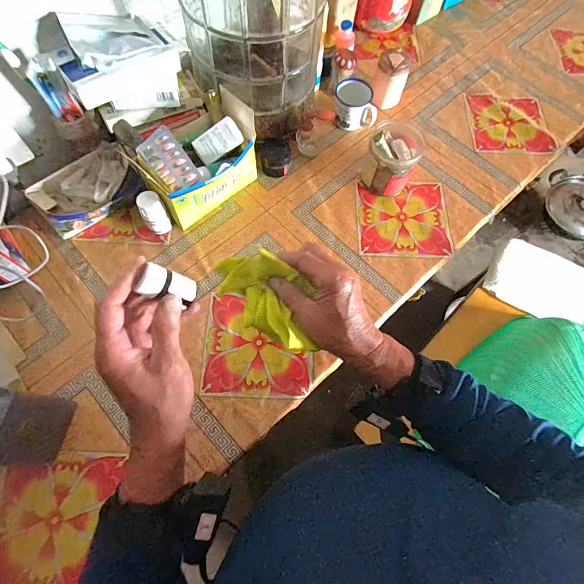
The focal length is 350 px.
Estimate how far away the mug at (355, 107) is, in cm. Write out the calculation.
Edges: (355, 77), (355, 131)
Physical span ≈ 9.8 cm
Span in pixels = 131 - 77 = 54 px
Depth = focal length · physical span / span in pixels = 350 · 9.8 / 54 = 63.5 cm
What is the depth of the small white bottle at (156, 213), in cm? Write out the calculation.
Edges: (142, 191), (166, 234)
Physical span ≈ 7.6 cm
Span in pixels = √((166 - 142)² + (234 - 191)²) = 49 px
Depth = focal length · physical span / span in pixels = 350 · 7.6 / 49 = 54.3 cm
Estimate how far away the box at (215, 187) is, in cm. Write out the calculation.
Edges: (254, 114), (170, 213)
Physical span ≈ 20.2 cm
Span in pixels = √((254 - 170)² + (213 - 114)²) = 130 px
Depth = focal length · physical span / span in pixels = 350 · 20.2 / 130 = 54.4 cm
